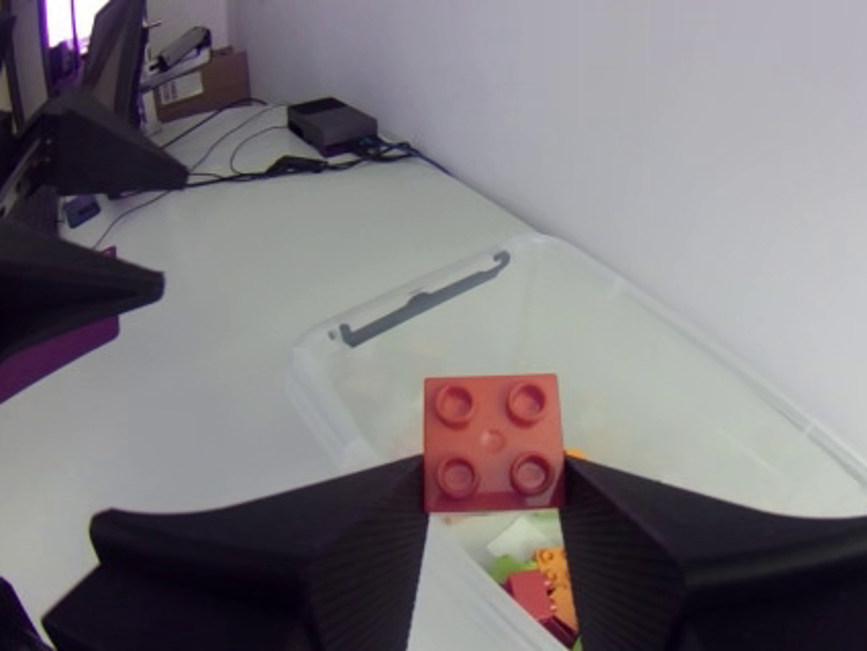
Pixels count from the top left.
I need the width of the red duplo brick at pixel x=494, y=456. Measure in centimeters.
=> 3.0 cm
